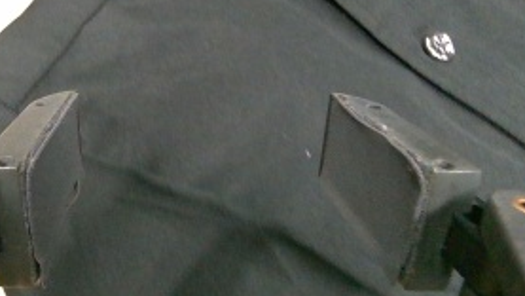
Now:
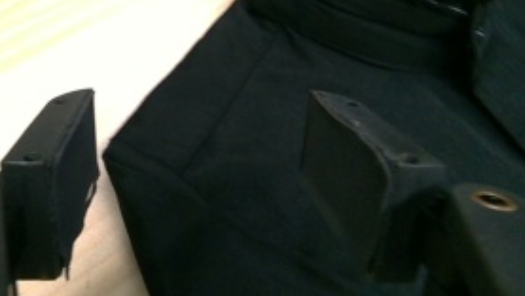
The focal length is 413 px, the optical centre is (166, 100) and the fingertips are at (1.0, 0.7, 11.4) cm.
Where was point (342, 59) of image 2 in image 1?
out of view
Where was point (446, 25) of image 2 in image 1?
out of view
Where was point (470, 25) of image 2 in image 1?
out of view
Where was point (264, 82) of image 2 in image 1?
[116, 13]
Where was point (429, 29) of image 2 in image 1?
out of view
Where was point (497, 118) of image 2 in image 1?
[354, 16]
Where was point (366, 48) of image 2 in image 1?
out of view
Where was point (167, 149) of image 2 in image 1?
[7, 87]
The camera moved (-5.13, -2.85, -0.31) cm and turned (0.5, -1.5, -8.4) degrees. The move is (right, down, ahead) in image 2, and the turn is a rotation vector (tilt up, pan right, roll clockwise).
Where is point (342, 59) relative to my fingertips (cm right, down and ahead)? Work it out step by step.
In image 1: out of view, so can't triangulate
Estimated depth ≈ 17.7 cm
Right of the camera = (x − centre x) × depth / focal length = (342 − 166) × 17.7 / 413 = 7.5 cm
Down from the camera = (y − centre y) × depth / focal length = (59 − 100) × 17.7 / 413 = -1.8 cm
Offset = (right, down, depth) − fingertips = (7.5, -1.8, 17.7) − (1.0, 0.7, 11.4) = (6.5, -2.5, 6.3) cm
Between the fingers? no
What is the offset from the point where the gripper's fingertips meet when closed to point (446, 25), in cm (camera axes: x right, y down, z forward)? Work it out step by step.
In image 1: out of view, so can't triangulate
Estimated depth ≈ 16.3 cm
Right of the camera ≈ 11.2 cm
Down from the camera ≈ -3.0 cm
Offset = (right, down, depth) − fingertips = (11.2, -3.0, 16.3) − (1.0, 0.7, 11.4) = (10.2, -3.7, 4.9) cm
Between the fingers? no
